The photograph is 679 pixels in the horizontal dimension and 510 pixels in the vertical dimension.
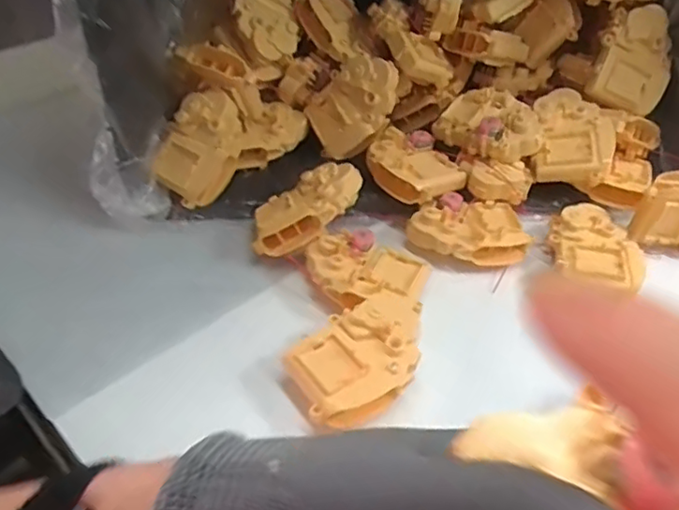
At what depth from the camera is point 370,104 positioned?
56.1cm

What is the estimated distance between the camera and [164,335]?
0.462 metres

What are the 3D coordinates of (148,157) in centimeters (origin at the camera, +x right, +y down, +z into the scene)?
(-15.9, -8.1, 51.3)

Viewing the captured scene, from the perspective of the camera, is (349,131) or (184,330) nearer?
(184,330)

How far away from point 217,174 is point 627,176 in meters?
0.368

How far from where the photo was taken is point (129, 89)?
1.669ft

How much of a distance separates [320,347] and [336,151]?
232 mm

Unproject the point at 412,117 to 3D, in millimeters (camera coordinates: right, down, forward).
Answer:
(75, -141, 631)

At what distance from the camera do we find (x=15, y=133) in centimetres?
72.2

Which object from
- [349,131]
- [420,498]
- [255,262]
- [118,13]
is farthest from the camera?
[349,131]

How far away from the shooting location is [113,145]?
0.490 metres

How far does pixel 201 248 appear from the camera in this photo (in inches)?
20.55

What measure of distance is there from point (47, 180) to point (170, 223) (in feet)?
1.241

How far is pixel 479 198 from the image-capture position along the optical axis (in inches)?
21.41

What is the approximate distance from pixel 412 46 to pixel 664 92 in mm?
243

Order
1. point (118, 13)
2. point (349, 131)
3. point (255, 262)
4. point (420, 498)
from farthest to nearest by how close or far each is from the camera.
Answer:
point (349, 131) → point (255, 262) → point (118, 13) → point (420, 498)

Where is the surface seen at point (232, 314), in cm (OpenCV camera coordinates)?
(-8.4, 4.7, 48.1)

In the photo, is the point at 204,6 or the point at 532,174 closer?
the point at 532,174

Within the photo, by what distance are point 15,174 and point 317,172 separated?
46.8 centimetres

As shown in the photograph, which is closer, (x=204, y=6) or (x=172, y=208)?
(x=172, y=208)

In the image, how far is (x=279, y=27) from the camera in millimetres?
577

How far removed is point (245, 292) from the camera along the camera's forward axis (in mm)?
496

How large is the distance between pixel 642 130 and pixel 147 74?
0.457 meters
